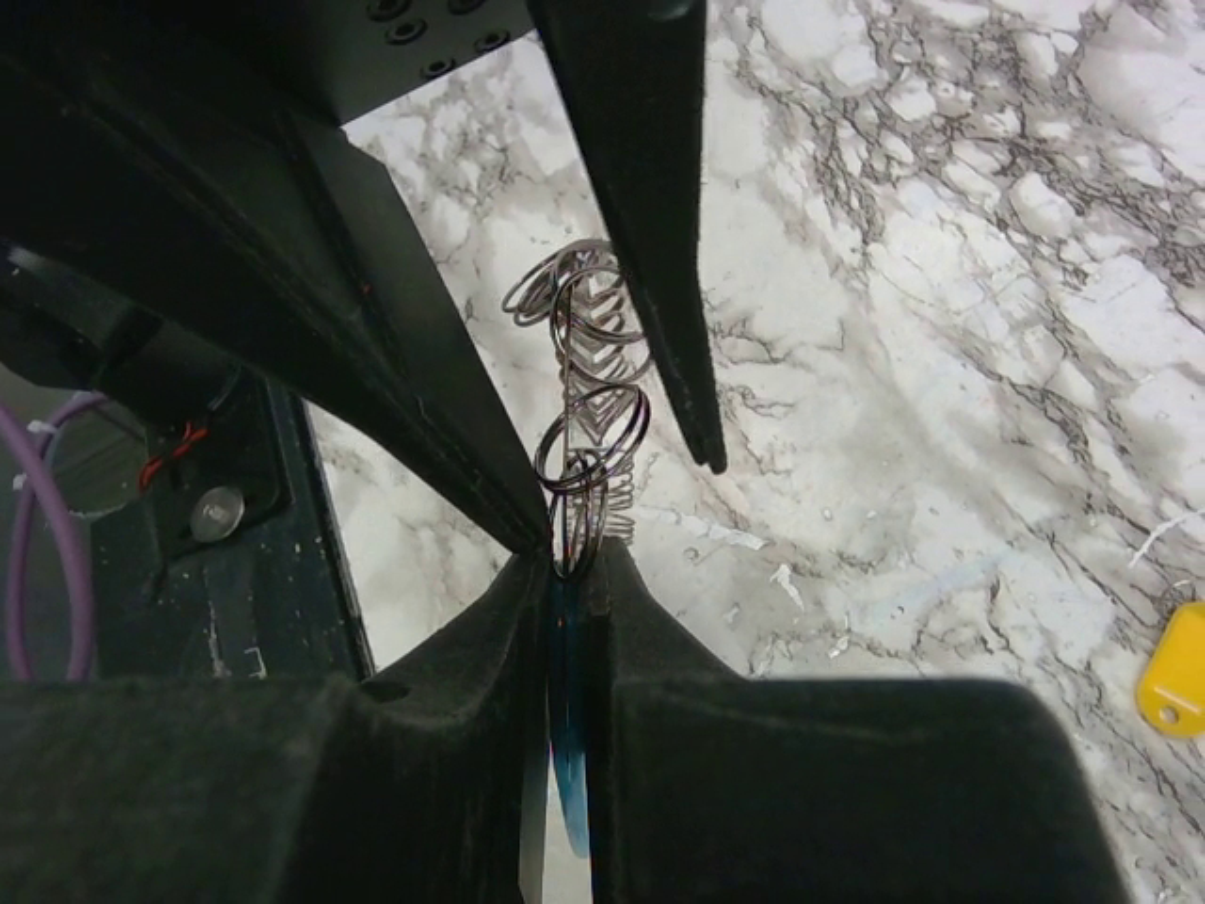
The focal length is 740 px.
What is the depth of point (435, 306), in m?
0.123
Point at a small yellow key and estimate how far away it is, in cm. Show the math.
Pixel: (1173, 678)
Opposite edges: (1171, 618), (1171, 735)
Apparent span = 735 - 618 = 117 px
Real span ≈ 3.9 cm
Distance = focal length * real span / apparent span = 740 * 3.9 / 117 = 24.7 cm
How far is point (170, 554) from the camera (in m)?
0.372
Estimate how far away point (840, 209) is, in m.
0.367
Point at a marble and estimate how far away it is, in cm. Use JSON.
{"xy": [951, 255], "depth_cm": 34.1}
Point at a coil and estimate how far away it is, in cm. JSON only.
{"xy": [595, 419], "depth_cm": 15.0}
